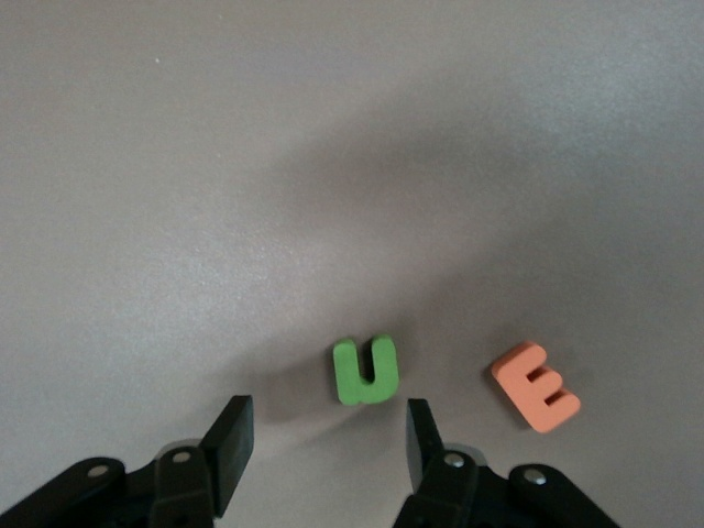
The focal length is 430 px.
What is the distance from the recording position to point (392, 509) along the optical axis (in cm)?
17.3

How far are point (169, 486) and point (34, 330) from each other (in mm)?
113

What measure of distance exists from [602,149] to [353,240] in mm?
100

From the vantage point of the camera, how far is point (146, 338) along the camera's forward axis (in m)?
0.167

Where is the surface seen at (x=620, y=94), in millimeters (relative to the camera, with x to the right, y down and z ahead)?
(99, -65, 158)

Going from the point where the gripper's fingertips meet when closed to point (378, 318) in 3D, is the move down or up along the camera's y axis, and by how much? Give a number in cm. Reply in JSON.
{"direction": "up", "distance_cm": 4.3}

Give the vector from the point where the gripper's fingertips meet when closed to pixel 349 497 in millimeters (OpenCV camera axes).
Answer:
(8, 31, 9)

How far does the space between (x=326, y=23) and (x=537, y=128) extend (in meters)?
0.087

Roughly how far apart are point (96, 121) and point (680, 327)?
239 millimetres

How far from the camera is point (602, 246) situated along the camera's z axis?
0.534 feet

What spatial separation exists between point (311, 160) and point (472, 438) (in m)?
0.126

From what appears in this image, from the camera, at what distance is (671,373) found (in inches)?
6.59

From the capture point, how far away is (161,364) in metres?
0.168

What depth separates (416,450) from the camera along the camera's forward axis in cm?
13.3

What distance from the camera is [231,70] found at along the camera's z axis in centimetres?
15.7

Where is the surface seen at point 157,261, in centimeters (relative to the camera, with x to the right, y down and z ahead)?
(-7.6, -0.3, 16.4)

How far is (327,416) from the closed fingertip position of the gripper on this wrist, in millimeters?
6

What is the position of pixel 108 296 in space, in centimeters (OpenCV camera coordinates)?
(-9.7, 1.1, 16.5)

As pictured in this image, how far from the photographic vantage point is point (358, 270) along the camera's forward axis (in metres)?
0.164

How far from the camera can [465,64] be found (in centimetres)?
15.7

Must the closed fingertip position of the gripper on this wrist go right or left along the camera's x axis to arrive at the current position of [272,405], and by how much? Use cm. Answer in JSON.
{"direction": "left", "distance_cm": 2.3}

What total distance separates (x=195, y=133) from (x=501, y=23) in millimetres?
121
